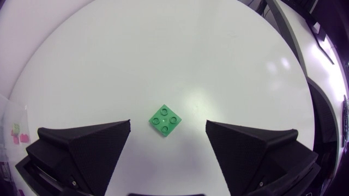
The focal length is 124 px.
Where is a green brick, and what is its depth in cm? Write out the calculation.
Location: (165, 120)
Opposite edges: (156, 129), (173, 111)
Apparent span = sqrt((173 - 156)**2 + (129 - 111)**2) = 25 px
Actual span ~ 3.2 cm
Depth = focal length * actual span / apparent span = 124 * 3.2 / 25 = 15.9 cm
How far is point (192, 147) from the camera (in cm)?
16.3
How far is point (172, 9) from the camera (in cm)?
24.7
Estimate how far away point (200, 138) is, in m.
0.166
